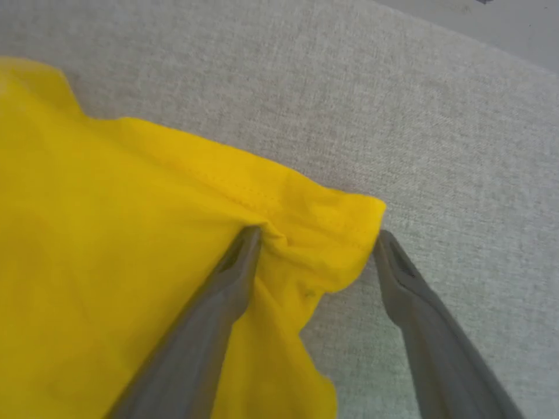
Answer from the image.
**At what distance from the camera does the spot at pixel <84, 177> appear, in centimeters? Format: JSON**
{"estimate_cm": 10.1}

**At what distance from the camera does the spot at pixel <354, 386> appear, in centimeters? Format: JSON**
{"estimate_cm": 10.0}

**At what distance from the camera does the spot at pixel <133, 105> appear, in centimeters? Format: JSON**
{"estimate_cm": 11.2}

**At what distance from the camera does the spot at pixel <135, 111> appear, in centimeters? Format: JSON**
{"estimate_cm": 11.2}

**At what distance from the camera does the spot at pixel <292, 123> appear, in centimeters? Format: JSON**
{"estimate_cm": 11.4}

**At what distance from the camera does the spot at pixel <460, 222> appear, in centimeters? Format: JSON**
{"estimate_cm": 11.1}

